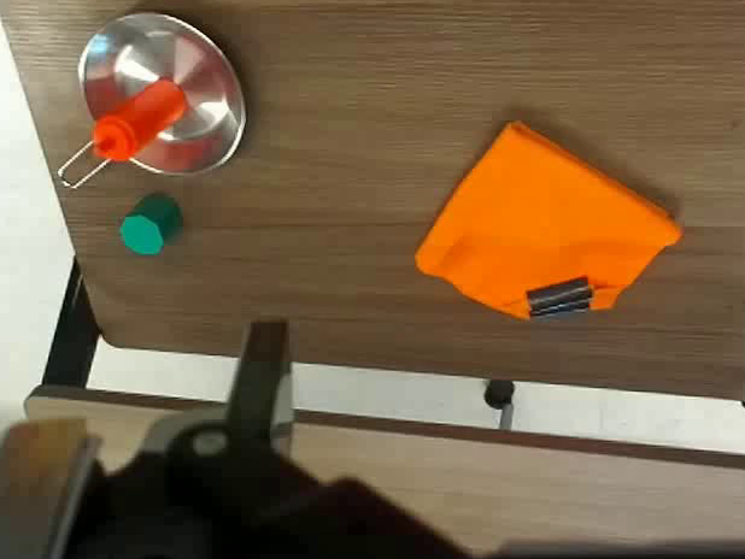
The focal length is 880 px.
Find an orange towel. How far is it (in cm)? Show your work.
Position in the image: (545, 223)
Edges: (456, 188), (622, 289)
Size in the image = sqrt((622 - 456)**2 + (289 - 188)**2) = 194 px
True size ~ 14.8 cm
Depth = focal length * true size / size in the image = 880 * 14.8 / 194 = 67.1 cm
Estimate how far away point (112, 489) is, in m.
0.113
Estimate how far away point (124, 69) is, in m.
0.712
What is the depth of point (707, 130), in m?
0.627
